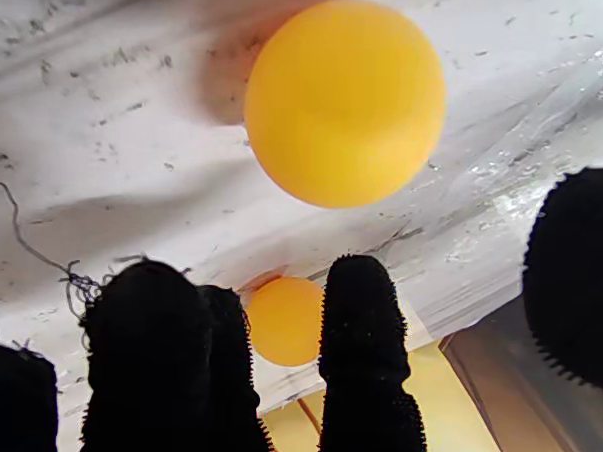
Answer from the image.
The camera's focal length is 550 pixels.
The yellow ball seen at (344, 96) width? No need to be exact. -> approx. 4 centimetres
